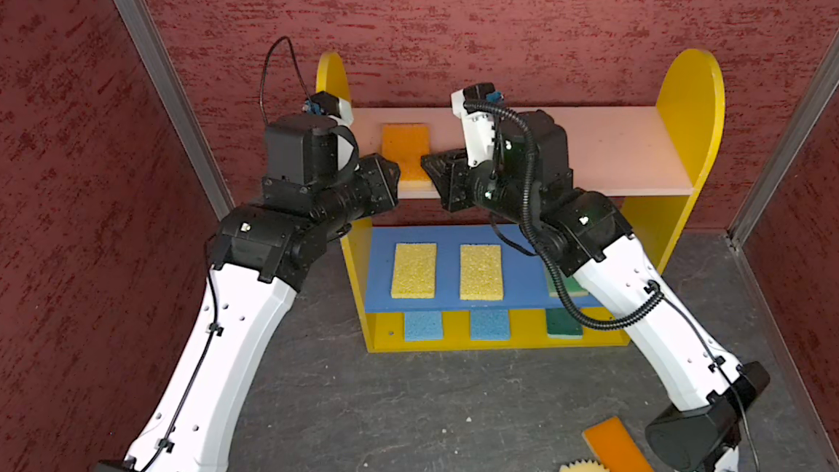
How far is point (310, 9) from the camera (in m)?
0.881
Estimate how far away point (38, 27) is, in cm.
69.4
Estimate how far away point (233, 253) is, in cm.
46.6
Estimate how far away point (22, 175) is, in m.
0.670
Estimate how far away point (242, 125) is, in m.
1.066
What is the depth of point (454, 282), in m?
0.945
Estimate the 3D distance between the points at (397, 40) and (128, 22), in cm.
44.2
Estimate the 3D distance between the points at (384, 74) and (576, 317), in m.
0.660
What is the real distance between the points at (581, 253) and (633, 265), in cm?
5.6
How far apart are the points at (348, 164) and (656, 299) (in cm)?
34.3
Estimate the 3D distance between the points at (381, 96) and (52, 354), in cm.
66.5
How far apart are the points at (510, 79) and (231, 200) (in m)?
0.689
